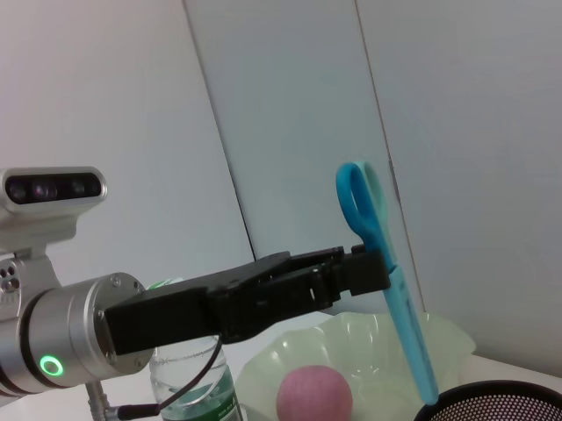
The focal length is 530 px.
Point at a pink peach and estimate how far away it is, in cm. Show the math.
Location: (315, 396)
Endpoints: (277, 392), (350, 392)
Span in pixels = 350 - 277 = 73 px
True span: about 6.3 cm
Distance = focal length * true span / span in pixels = 530 * 6.3 / 73 = 45.7 cm
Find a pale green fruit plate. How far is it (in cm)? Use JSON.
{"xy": [386, 346], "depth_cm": 55.1}
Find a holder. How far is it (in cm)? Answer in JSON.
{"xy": [500, 403], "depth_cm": 30.4}
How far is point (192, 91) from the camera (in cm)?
87.1
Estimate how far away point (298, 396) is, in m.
0.449
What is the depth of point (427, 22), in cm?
48.3
